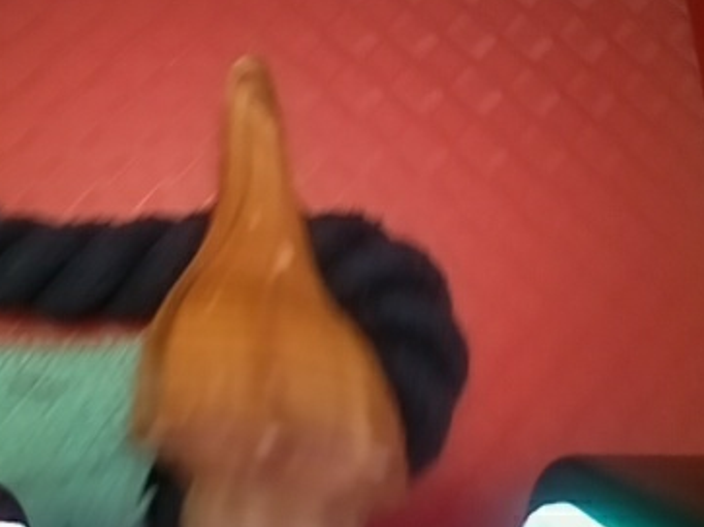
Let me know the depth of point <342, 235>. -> 117 mm.
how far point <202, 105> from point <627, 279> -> 90 mm.
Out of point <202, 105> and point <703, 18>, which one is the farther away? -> Point <703, 18>.
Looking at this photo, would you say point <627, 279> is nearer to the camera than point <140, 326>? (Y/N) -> N.
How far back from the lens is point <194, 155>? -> 117 mm.
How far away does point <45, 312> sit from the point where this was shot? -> 103 mm.
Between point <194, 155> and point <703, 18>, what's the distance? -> 114 mm.
